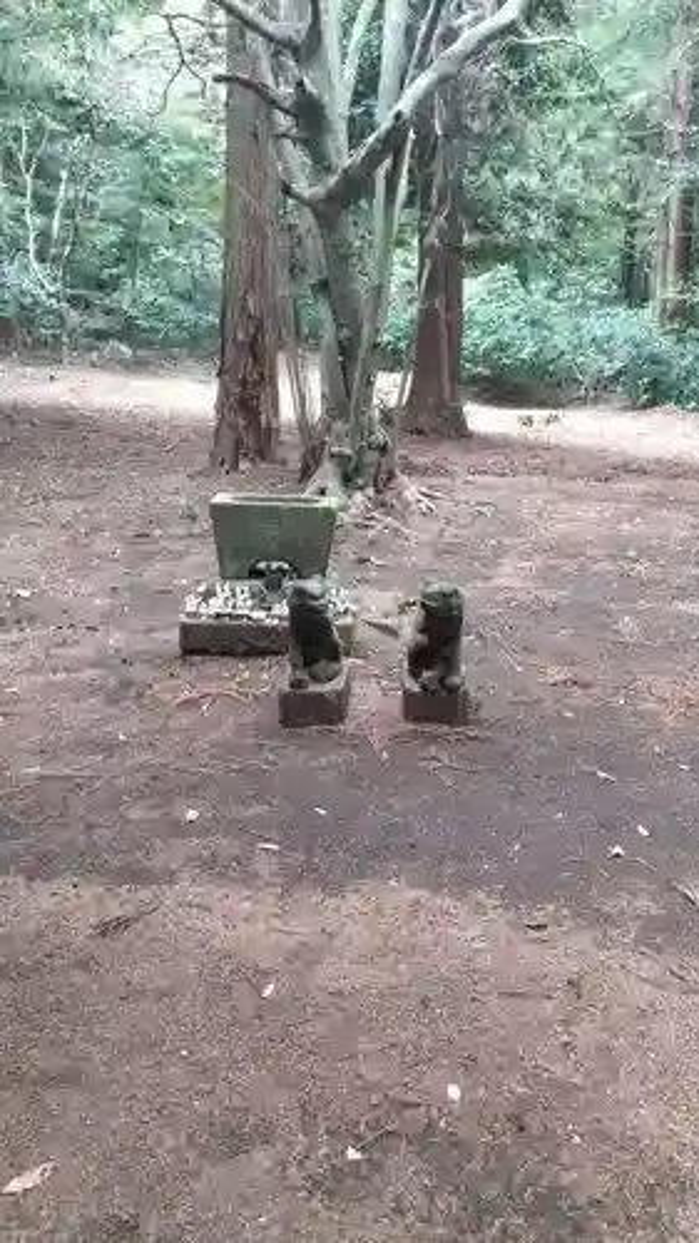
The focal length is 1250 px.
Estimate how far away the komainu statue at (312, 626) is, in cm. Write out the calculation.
Edge pixels: (314, 577), (316, 684)
Actual size: about 32.2 cm
Size in pixels = sqrt((316 - 314)^2 + (684 - 577)^2) = 107 px
Distance = focal length * actual size / size in pixels = 1250 * 32.2 / 107 = 376.2 cm
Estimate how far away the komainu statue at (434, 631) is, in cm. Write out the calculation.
Edge pixels: (436, 583), (433, 692)
Actual size: about 32.5 cm
Size in pixels = sqrt((436 - 433)^2 + (692 - 583)^2) = 109 px
Distance = focal length * actual size / size in pixels = 1250 * 32.5 / 109 = 372.7 cm
